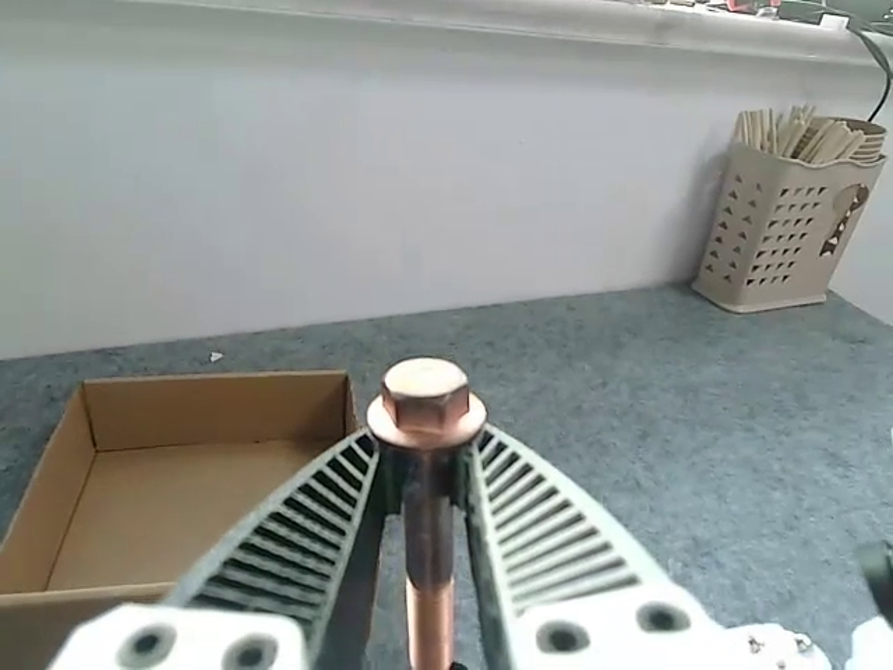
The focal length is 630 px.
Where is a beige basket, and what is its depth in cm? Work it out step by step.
Location: (789, 212)
Edge pixels: (765, 308), (806, 163)
Apparent span = sqrt((806 - 765)**2 + (308 - 163)**2) = 151 px
True span ~ 15.0 cm
Depth = focal length * true span / apparent span = 630 * 15.0 / 151 = 62.6 cm
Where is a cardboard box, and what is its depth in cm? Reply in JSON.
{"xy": [154, 464], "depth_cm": 37.3}
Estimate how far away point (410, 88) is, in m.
0.47
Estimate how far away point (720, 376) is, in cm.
53.4
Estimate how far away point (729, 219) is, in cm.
62.9
